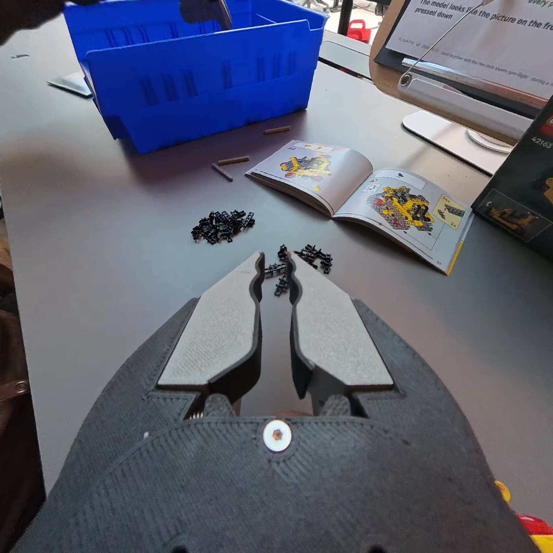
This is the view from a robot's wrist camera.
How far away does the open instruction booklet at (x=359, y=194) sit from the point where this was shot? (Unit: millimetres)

252mm

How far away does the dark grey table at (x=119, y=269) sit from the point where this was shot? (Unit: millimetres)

207mm

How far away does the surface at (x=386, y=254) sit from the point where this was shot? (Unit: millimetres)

218mm

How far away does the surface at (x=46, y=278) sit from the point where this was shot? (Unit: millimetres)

201mm

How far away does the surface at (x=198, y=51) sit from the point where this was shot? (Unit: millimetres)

246mm

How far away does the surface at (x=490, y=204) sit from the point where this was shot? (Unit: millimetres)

227mm

